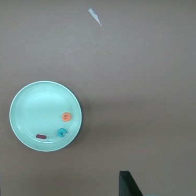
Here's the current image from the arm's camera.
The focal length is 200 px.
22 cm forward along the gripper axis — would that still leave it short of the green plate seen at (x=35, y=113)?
Yes.
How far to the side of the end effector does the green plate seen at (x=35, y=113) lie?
97 mm left.
